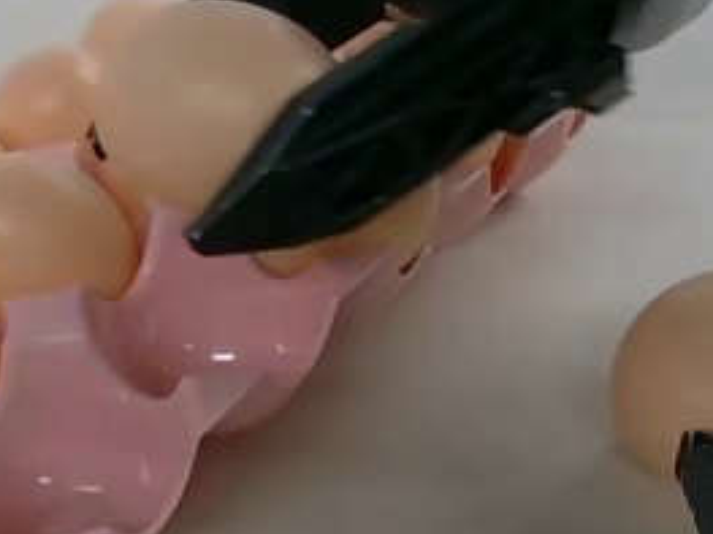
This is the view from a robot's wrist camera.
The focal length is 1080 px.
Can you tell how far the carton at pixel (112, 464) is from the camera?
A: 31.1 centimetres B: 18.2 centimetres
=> B
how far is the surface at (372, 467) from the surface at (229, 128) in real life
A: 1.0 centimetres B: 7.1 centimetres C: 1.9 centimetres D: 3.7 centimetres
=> B
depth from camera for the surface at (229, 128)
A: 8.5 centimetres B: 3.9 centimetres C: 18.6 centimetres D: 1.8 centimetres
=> C
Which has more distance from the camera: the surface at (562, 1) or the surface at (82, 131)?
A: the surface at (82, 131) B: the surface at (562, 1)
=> A
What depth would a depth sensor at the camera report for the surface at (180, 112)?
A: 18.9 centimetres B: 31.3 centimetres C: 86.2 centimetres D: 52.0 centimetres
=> A
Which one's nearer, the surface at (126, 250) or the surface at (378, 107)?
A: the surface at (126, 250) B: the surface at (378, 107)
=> B
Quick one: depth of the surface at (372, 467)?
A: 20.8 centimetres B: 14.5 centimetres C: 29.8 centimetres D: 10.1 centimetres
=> A
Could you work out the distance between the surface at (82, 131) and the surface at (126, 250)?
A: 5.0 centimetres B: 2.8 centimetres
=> A
